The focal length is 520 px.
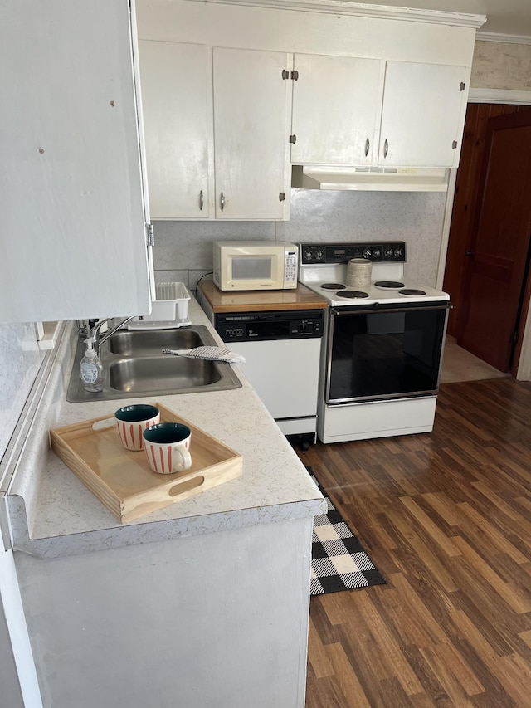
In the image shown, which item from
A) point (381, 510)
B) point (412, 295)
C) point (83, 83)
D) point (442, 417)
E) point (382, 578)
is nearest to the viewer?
point (83, 83)

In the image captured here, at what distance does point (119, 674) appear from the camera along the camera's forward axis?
1.13 meters

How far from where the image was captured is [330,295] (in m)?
2.99

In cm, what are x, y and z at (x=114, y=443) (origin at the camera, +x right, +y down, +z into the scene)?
(-38, 23, 130)

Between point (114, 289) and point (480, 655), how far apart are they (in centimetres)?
175

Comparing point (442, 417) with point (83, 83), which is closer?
point (83, 83)

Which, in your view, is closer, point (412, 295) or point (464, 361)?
point (412, 295)

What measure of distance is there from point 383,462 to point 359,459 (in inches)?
5.4

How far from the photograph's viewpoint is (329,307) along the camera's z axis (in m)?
2.87

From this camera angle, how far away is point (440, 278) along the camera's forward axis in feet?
12.3

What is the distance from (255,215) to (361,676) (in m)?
2.27

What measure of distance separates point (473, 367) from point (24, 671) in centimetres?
420

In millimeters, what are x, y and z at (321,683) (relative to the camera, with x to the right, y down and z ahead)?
(180, 1056, 1653)

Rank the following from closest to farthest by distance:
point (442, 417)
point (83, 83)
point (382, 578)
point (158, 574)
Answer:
1. point (83, 83)
2. point (158, 574)
3. point (382, 578)
4. point (442, 417)

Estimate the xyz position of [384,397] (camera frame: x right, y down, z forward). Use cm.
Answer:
(71, 26, 309)

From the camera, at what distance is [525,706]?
5.20 ft

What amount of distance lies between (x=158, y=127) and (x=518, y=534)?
8.76 feet

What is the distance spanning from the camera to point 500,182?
4.25 m

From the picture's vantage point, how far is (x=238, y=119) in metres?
2.78

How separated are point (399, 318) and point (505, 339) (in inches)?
71.2

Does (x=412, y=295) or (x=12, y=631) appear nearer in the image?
(x=12, y=631)

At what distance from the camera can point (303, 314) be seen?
283 centimetres

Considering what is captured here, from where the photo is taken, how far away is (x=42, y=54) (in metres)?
0.73
